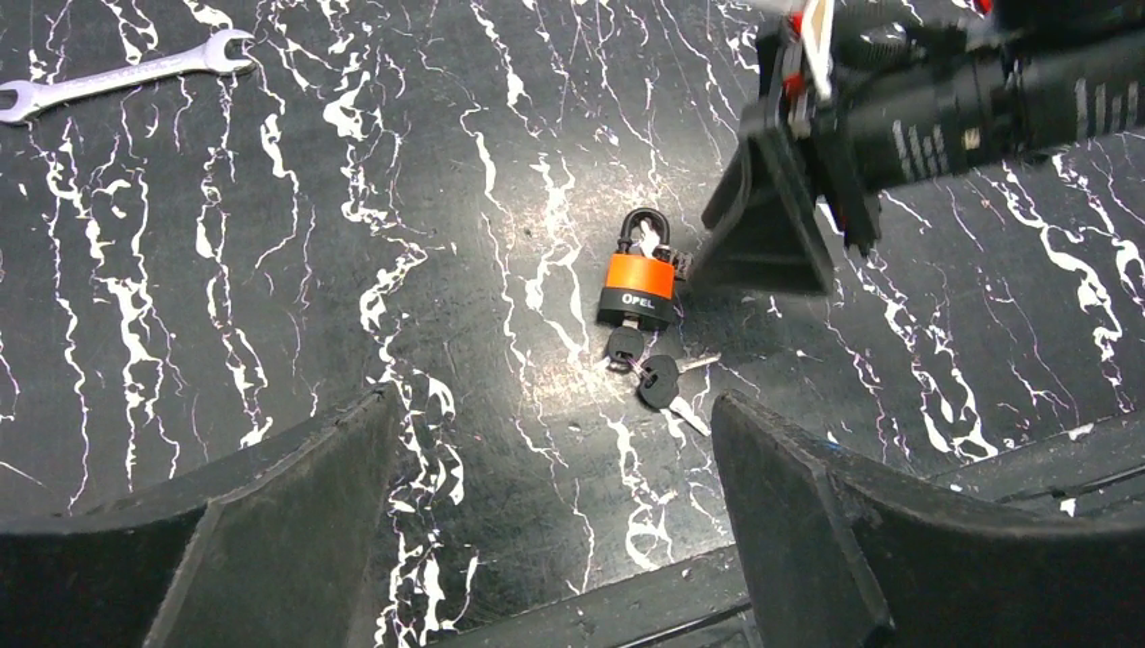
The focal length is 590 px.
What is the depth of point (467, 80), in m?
0.43
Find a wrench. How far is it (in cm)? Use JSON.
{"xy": [204, 60], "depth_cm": 42.3}
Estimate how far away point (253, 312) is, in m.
0.38
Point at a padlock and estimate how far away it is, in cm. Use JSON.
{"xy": [642, 276], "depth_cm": 36.7}
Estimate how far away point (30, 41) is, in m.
0.43
